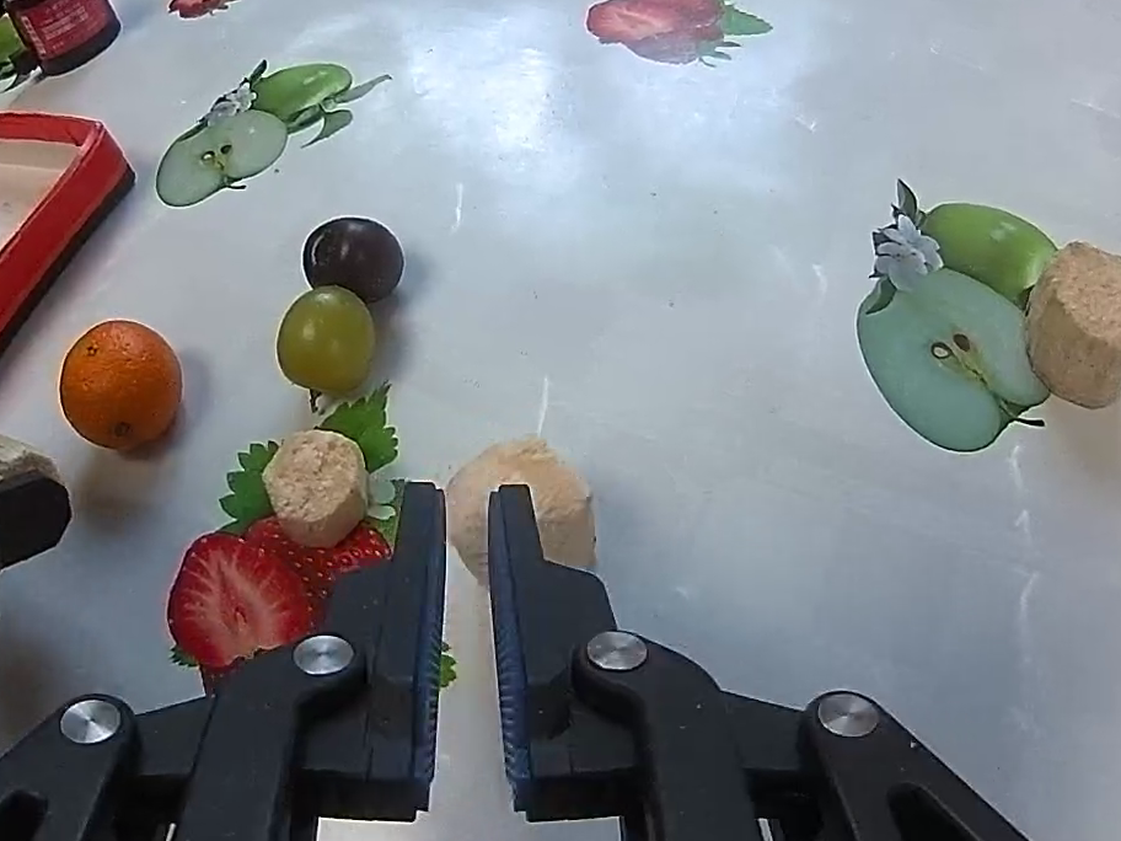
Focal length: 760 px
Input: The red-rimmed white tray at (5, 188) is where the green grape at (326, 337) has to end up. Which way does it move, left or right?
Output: left
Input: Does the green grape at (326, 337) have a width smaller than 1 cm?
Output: no
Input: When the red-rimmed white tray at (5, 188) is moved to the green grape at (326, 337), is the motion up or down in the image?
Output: down
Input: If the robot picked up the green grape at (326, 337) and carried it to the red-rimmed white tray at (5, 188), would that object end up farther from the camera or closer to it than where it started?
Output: farther
